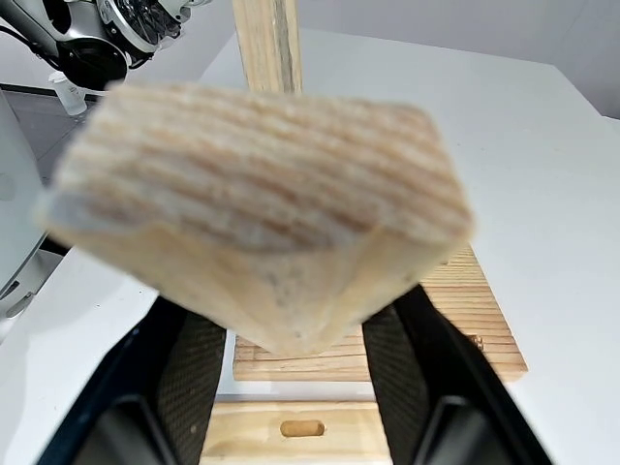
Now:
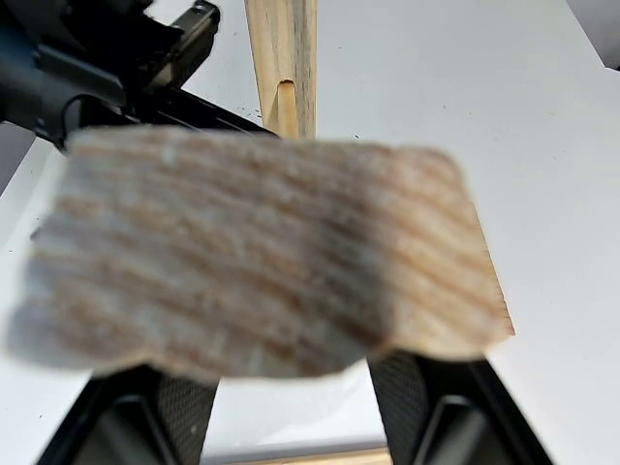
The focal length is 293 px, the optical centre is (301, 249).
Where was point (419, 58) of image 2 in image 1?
[433, 111]
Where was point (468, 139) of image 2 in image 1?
[481, 166]
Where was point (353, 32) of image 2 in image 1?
[377, 95]
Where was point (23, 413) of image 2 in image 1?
hidden
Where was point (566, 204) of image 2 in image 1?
[578, 216]
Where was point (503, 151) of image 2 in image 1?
[513, 176]
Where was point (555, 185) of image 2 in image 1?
[565, 201]
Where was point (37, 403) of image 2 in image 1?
hidden
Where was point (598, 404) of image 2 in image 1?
out of view
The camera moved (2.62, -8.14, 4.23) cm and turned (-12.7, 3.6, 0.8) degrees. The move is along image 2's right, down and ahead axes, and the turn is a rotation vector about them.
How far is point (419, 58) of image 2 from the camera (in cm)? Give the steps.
Match in image 1: (433, 111)
Lens distortion: small
With the camera's turn undone = (433, 111) rotated by (12.7, -3.6, -0.8) degrees = (426, 24)
Parallax in y = 24 - 58 = -34 px
Pixels from centre = 24 - 249 = -225 px
Depth = (focal length × move down - pixels from centre × move ahead) / parallax = (293 × (-8.14) - (-225) × 4.23) / (-34) = (-2385.02 - (-951.75)) / (-34) = -1433.27 / (-34) = 42.2 cm
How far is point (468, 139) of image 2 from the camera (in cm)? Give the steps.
Match in image 1: (481, 166)
Lens distortion: small
With the camera's turn undone = (481, 166) rotated by (12.7, -3.6, -0.8) degrees = (470, 92)
Parallax in y = 92 - 139 = -47 px
Pixels from centre = 92 - 249 = -157 px
Depth = (focal length × move down - pixels from centre × move ahead) / parallax = (293 × (-8.14) - (-157) × 4.23) / (-47) = (-2385.02 - (-664.11)) / (-47) = -1720.91 / (-47) = 36.6 cm
